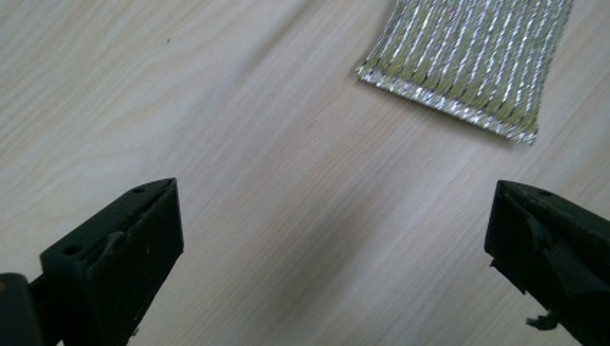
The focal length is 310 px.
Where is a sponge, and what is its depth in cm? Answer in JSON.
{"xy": [466, 58], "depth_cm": 16.5}
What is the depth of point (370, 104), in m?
0.165
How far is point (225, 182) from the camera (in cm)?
15.9
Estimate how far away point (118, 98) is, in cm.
16.4
